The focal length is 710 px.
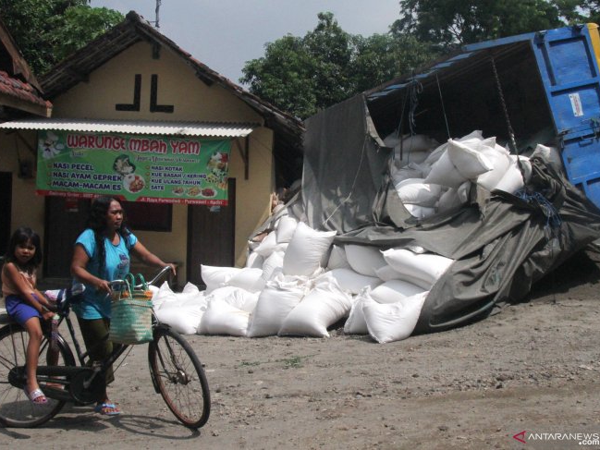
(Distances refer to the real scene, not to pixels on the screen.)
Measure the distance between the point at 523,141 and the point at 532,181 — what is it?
1.35 metres

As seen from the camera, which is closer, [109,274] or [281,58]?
[109,274]

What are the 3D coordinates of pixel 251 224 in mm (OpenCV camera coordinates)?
(-757, -14, 10926)

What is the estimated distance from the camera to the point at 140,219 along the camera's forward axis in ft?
37.2

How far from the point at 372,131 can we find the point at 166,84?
435 centimetres

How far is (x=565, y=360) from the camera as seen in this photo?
4897 mm

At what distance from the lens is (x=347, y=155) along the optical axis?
8954 millimetres

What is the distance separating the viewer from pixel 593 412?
376 centimetres

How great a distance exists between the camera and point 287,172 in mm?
12582

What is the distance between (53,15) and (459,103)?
441 inches

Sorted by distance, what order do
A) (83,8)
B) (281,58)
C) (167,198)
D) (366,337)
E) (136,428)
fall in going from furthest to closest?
(281,58), (83,8), (167,198), (366,337), (136,428)

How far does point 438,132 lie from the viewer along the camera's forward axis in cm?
1018

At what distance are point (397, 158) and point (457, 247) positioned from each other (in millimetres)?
2831

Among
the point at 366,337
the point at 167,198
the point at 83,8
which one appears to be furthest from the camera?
the point at 83,8

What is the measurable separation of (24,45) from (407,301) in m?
12.6

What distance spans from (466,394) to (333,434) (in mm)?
1015

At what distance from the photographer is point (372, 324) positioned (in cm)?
620

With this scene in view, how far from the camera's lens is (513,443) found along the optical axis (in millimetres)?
3414

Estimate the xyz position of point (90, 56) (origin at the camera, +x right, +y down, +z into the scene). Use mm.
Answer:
(-3192, -2560, 10787)

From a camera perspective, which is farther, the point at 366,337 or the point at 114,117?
the point at 114,117

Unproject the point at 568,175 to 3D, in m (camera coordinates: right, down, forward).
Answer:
(2.75, -0.51, 7.21)

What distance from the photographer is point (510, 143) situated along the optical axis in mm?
8505

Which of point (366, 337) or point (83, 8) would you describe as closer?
point (366, 337)
